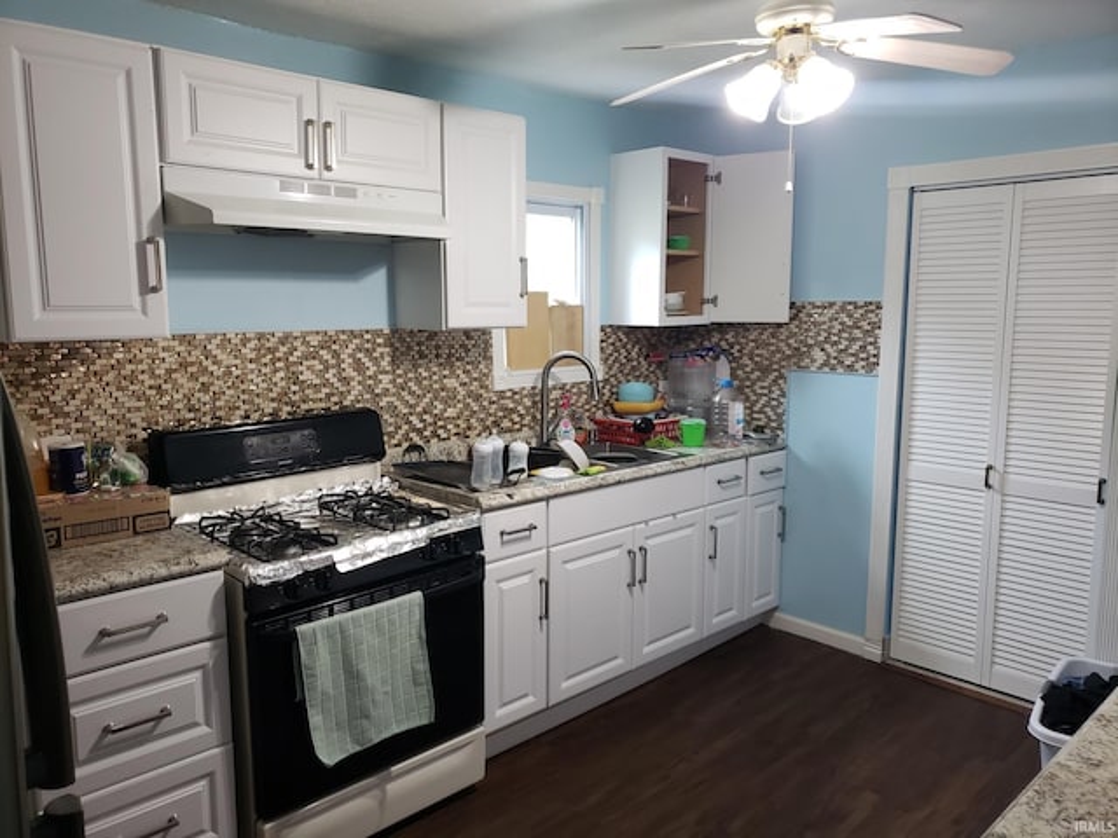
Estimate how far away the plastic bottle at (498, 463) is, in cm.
284.0
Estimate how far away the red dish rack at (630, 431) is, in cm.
380.1
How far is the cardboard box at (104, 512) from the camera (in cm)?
221.9
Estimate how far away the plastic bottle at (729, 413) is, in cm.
399.0
